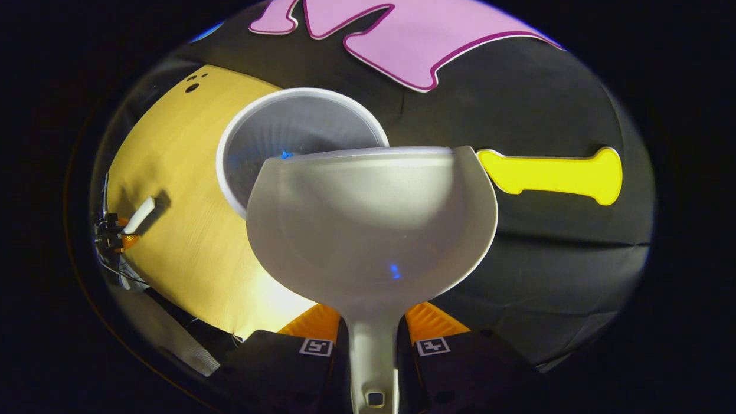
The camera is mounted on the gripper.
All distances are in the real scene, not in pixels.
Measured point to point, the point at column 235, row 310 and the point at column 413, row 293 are 47.9 cm apart.
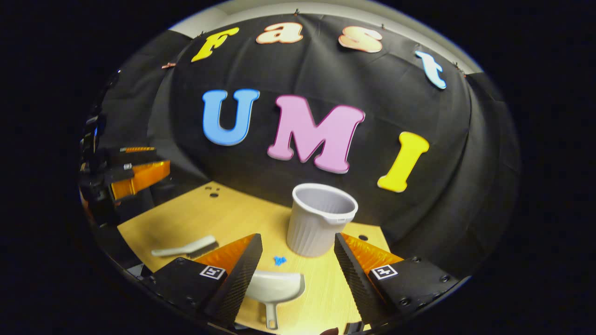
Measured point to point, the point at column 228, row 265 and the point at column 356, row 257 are 9.5 cm apart.
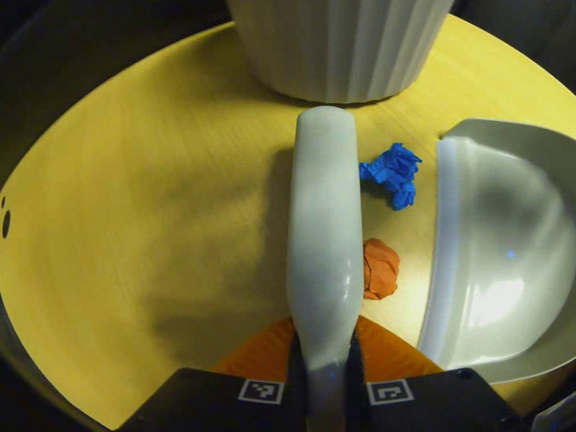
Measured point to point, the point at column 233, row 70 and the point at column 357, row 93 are 15.4 cm apart.
